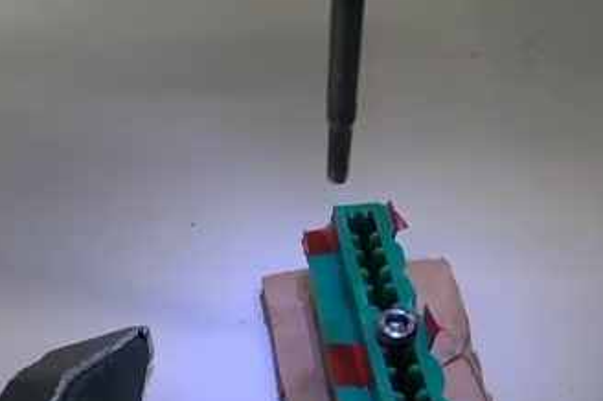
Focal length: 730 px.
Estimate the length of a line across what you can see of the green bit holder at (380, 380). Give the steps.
Actual span: about 1.4 cm
Edges: (333, 396), (436, 362)
Apparent span = sqrt((436 - 333)^2 + (396 - 362)^2) = 108 px
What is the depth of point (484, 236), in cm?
12.6
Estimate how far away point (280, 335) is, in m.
0.107
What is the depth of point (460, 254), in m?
0.123
